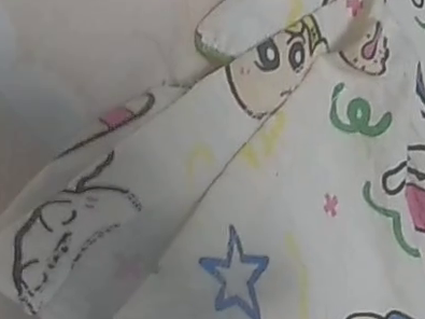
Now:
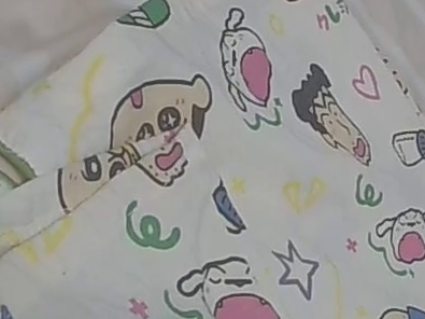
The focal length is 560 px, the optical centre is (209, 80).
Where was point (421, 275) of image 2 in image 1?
out of view
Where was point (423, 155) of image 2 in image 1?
out of view
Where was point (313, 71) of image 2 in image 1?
out of view
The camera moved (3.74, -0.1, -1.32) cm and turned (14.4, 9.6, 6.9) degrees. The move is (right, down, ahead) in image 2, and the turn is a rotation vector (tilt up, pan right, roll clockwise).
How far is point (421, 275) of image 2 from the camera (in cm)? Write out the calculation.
In image 1: out of view, so can't triangulate
Depth by eye: about 30.4 cm
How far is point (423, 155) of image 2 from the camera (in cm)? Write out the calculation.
In image 1: out of view, so can't triangulate
Depth by eye: about 35.0 cm
